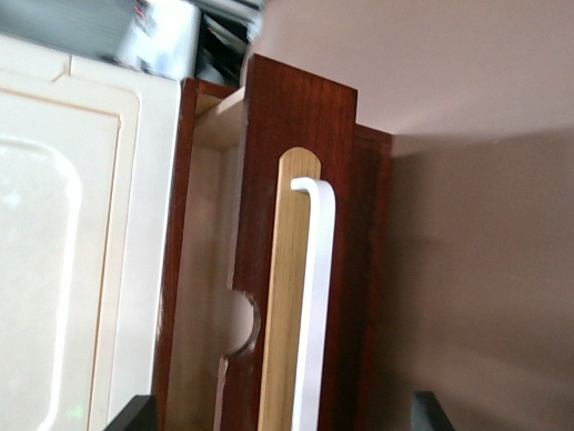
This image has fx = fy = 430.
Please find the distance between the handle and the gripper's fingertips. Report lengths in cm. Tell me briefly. 8.0cm in a straight line.
